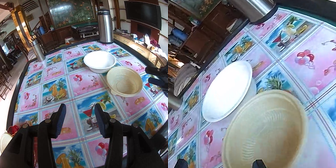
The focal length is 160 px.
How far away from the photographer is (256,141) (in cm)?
25.9

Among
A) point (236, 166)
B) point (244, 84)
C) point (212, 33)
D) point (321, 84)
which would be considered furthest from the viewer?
point (212, 33)

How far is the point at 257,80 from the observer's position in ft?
1.20

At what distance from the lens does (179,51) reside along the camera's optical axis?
224.5 cm

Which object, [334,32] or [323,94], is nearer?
[323,94]

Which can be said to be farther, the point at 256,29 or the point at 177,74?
the point at 177,74

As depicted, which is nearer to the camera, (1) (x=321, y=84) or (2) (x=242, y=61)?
(1) (x=321, y=84)

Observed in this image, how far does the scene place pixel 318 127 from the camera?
0.20m

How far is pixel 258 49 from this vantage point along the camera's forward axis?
45.4 cm

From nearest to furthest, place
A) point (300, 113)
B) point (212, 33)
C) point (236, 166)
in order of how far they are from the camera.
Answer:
point (300, 113), point (236, 166), point (212, 33)

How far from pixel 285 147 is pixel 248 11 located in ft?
1.58

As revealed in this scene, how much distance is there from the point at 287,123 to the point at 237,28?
22.47 inches

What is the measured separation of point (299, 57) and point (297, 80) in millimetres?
61

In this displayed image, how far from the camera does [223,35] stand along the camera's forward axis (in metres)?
3.19

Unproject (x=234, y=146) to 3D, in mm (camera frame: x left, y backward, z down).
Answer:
(27, -243, 102)

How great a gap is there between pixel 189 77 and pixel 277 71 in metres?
1.42

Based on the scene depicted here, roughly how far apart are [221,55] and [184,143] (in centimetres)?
37.4

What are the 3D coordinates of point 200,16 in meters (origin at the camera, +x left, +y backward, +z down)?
(0.984, -2.976, -1.473)

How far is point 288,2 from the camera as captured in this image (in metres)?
0.49

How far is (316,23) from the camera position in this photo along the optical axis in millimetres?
332

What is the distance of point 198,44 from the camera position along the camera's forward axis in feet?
9.88

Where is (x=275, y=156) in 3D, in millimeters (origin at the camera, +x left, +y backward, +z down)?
(-39, -215, 106)

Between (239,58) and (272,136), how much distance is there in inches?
12.40
